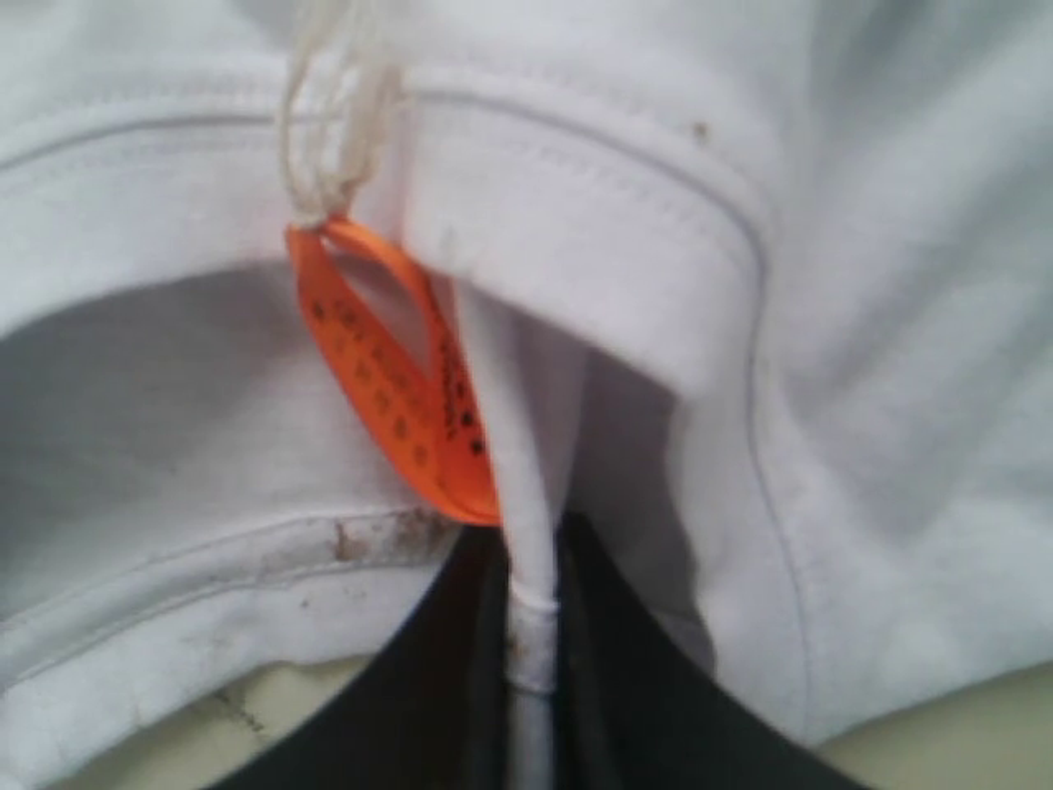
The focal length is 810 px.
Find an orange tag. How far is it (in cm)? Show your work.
Location: (418, 412)
Endpoints: (329, 220), (472, 523)
Size in pixels = √((472 - 329)² + (523 - 220)²) = 335 px
Real size ≈ 4.4 cm
Distance = focal length · real size / size in pixels = 810 · 4.4 / 335 = 10.6 cm
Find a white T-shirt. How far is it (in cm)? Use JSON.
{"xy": [769, 387], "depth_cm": 12.1}
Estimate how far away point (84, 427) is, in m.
0.120
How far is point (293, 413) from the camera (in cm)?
12.1
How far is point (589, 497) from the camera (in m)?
0.121
